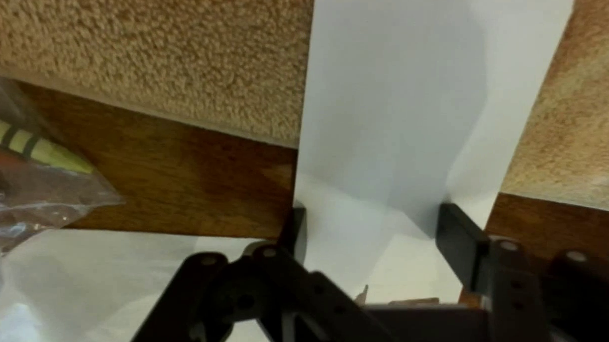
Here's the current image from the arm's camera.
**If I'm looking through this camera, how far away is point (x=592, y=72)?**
That's 159 millimeters.

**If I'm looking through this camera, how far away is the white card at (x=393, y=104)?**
That's 148 millimeters.

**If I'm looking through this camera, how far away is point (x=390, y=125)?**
That's 152 millimeters.

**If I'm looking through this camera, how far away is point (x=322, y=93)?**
That's 142 millimeters.

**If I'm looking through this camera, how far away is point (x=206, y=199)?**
That's 157 millimeters.

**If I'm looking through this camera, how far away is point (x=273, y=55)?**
That's 133 millimeters.

